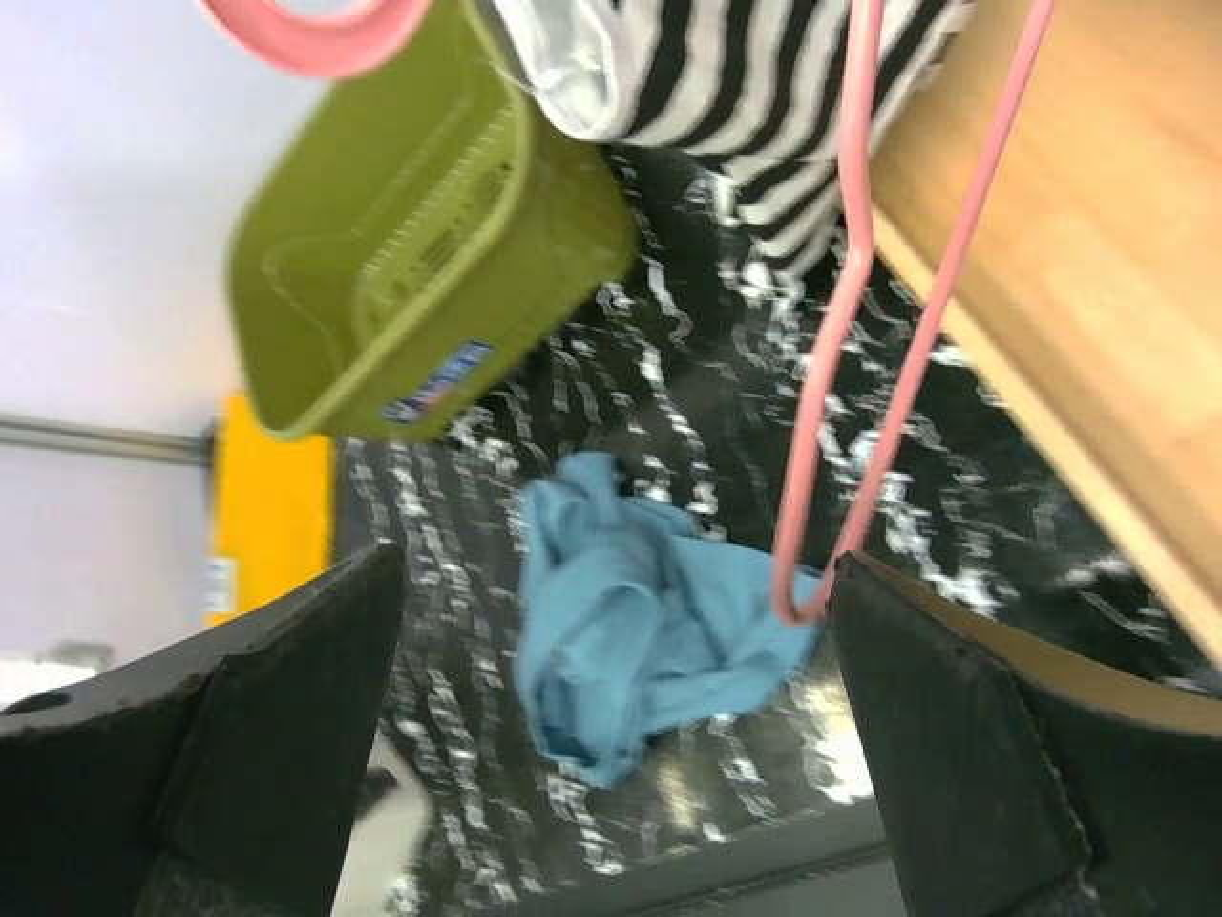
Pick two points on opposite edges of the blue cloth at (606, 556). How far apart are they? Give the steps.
Physical size ≈ 23.4 cm
Edges: (558, 466), (694, 721)
Apparent size = √((694 - 558)² + (721 - 466)²) = 289 px
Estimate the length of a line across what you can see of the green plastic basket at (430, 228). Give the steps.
Physical size ≈ 30.1 cm
Edges: (298, 135), (504, 371)
Apparent size = √((504 - 298)² + (371 - 135)²) = 313 px
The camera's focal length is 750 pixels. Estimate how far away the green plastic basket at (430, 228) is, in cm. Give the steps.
Distance from the camera = focal length · physical size / apparent size = 750 · 30.1 / 313 = 72.1 cm
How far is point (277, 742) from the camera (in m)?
0.096
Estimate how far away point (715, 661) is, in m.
0.548
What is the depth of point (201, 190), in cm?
73.5
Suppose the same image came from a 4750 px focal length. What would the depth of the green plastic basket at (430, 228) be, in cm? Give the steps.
Distance from the camera = focal length · physical size / apparent size = 4750 · 30.1 / 313 = 456.8 cm
